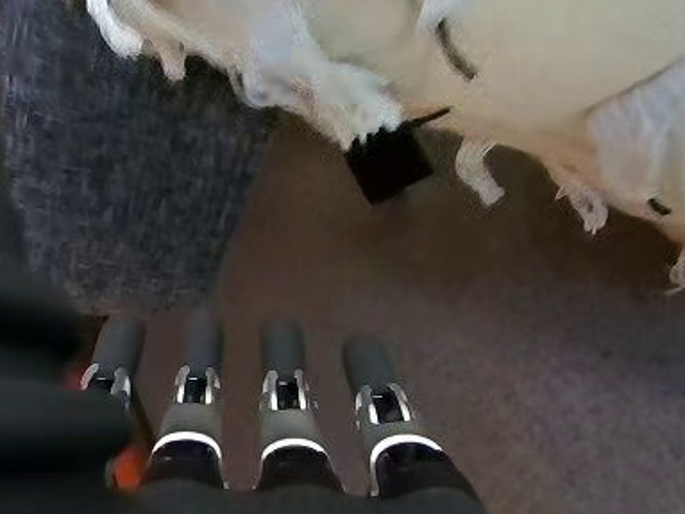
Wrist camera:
Report the depth value at point (210, 246). (in mm) -> It's roughly 319 mm from the lens.
I'd like to know the distance between point (489, 104) and point (684, 63). (in mm) -> Just about 55 mm.
What's the distance from my viewpoint to point (489, 104)? (in mm) -> 212 mm, roughly.
please estimate depth for point (353, 40)
(in mm) -> 176 mm, roughly.
What distance separates point (376, 117) from point (56, 122)? (in mm) -> My estimate is 135 mm.
Using depth, how far is point (353, 40) from point (389, 108)? (in mm) -> Close to 37 mm.
Give me the depth of point (56, 122). (in mm) -> Roughly 219 mm.
Find the distance between point (389, 108) and the camera. (in mm) -> That's 207 mm.
